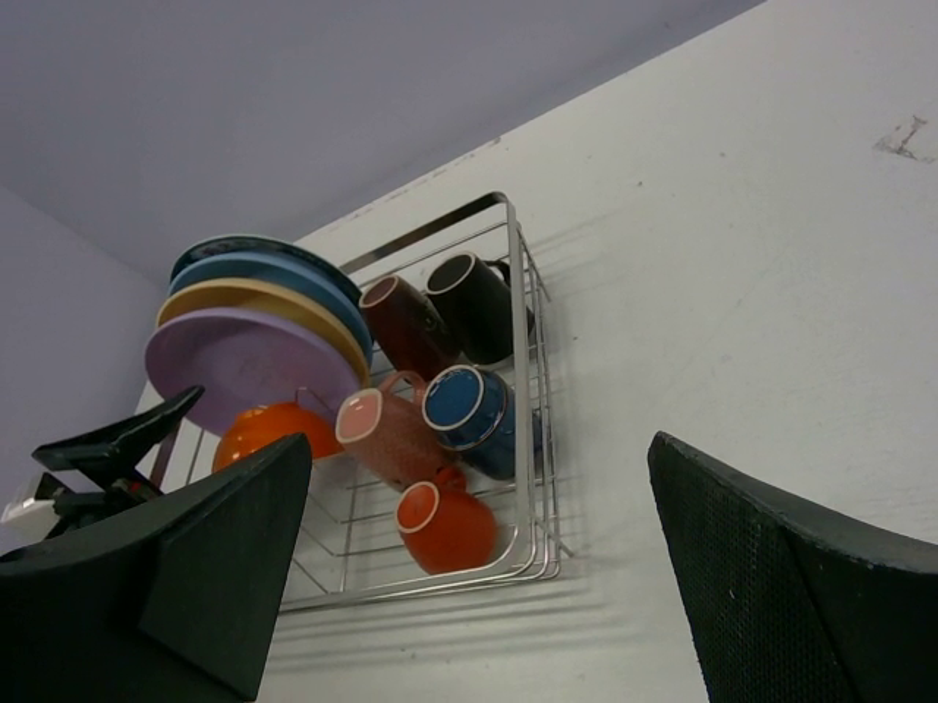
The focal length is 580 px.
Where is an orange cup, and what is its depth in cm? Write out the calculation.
Location: (447, 527)
Opposite edges: (397, 527), (496, 527)
Span in the image = 496 - 397 = 99 px
Physical span ≈ 7.1 cm
Distance = focal length * physical span / span in the image = 580 * 7.1 / 99 = 41.6 cm
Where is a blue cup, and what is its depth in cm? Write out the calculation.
Location: (466, 402)
Opposite edges: (469, 366), (469, 463)
Span in the image = 463 - 366 = 97 px
Physical span ≈ 6.9 cm
Distance = focal length * physical span / span in the image = 580 * 6.9 / 97 = 41.3 cm
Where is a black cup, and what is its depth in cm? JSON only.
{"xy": [466, 293], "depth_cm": 44.9}
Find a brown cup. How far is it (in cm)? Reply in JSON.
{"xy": [415, 340], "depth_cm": 49.6}
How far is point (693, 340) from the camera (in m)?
0.44
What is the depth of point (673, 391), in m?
0.42
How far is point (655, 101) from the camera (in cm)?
59.5
